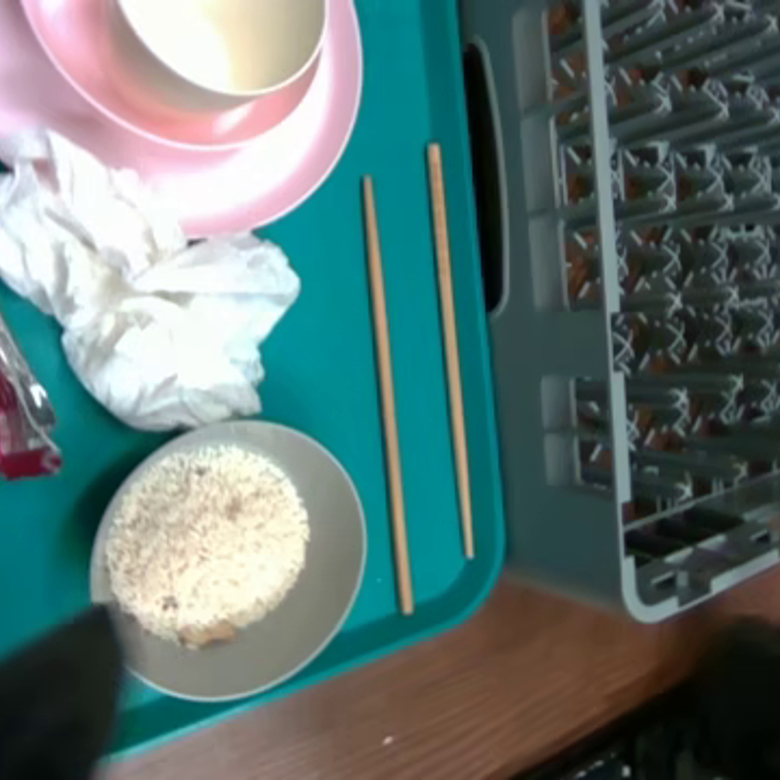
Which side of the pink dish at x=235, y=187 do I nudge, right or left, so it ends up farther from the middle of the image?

right

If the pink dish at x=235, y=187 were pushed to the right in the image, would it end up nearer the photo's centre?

yes

